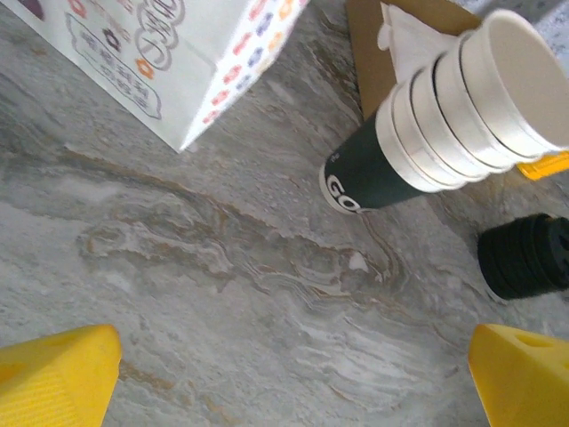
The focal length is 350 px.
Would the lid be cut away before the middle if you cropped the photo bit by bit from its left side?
No
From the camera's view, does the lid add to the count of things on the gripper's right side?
Yes
